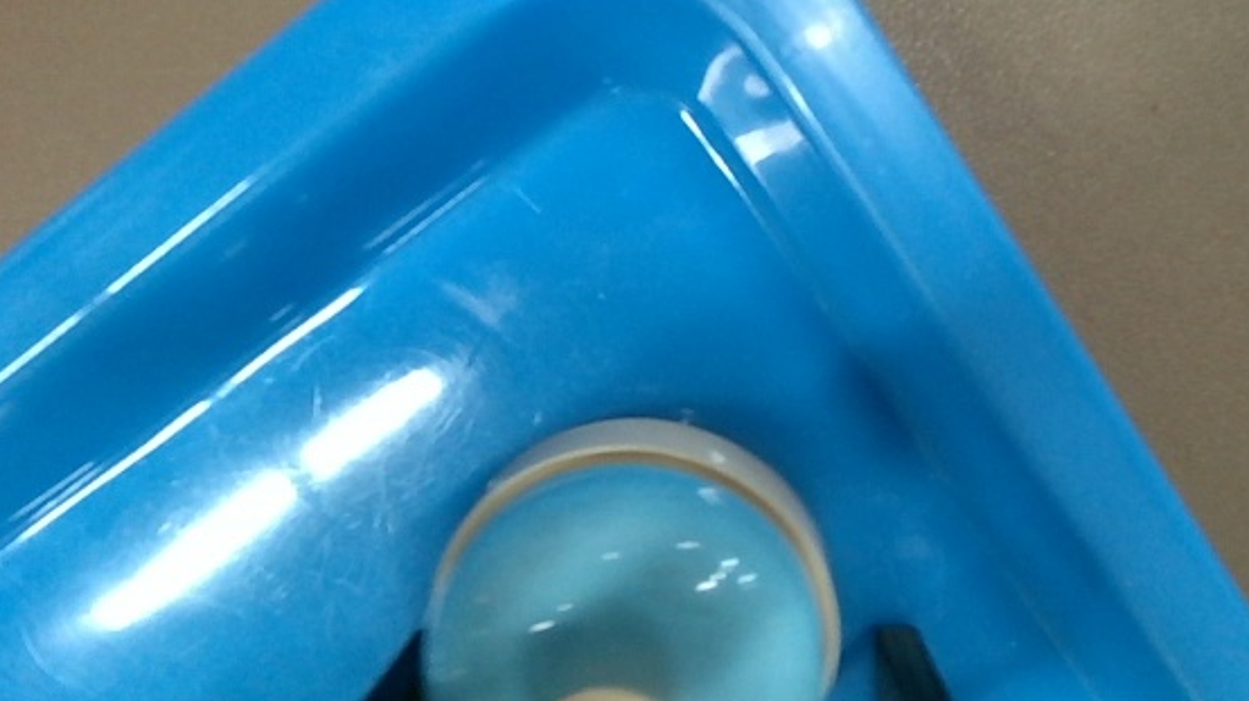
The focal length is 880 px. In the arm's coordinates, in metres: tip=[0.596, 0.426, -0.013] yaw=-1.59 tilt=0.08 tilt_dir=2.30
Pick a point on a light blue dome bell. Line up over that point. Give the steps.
Light blue dome bell: pixel (632, 639)
Going straight down, the gripper lands at: (662, 656)
Gap right in the image ≈ 0.002 m
Gap up in the image ≈ 0.030 m
Image right, in the arm's axes = (cos(yaw), sin(yaw)) = (cos(-1.59), sin(-1.59)) = (-0.019, -1.000)
Image up, in the arm's axes = (-sin(yaw), cos(yaw)) = (1.000, -0.019)
Move = gap right × image right + gap up × image up = 0.002 × (-0.019, -1.000) + 0.030 × (1.000, -0.019) = (0.030, -0.003) m
New position = tip + move = (0.596, 0.426) + (0.030, -0.003) = (0.626, 0.423) m
Distance to move = √(0.030² + (-0.003)²) = 0.030 m
Lined up already (within 0.02 m)? 0.030 ≥ 0.02, so no
